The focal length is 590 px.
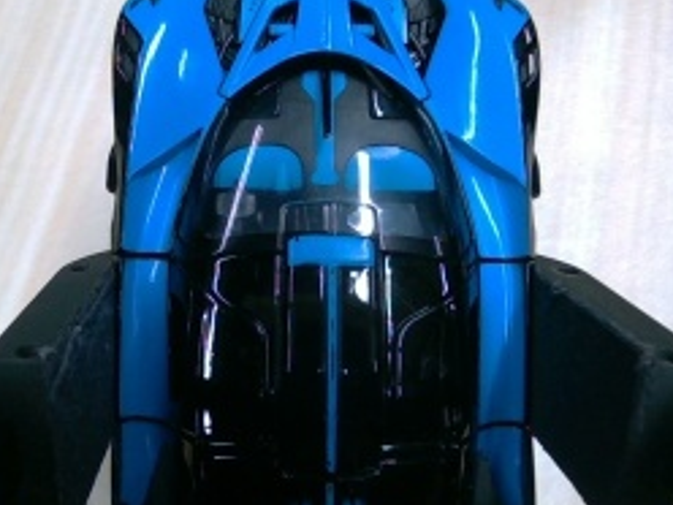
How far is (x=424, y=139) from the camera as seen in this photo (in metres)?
0.080

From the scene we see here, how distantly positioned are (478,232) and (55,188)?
0.137m

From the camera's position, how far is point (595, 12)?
0.184 meters

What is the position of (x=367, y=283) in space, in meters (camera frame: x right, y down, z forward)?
(0.004, 0.004, 0.073)

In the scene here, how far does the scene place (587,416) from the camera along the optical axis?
7.5 cm

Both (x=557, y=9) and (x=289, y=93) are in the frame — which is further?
(x=557, y=9)

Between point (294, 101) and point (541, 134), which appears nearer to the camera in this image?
point (294, 101)

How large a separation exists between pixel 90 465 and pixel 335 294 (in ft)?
0.124

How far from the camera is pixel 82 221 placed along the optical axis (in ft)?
0.546

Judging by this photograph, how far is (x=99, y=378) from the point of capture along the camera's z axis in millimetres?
72

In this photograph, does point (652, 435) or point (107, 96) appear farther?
point (107, 96)

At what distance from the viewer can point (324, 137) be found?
3.06 inches

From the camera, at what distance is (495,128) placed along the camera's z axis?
0.081 meters

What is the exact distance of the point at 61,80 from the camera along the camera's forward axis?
0.585 ft

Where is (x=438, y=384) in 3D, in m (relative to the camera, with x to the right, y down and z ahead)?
(0.013, 0.017, 0.076)

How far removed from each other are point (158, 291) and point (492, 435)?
0.156 ft

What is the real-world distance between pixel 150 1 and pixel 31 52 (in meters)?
0.128

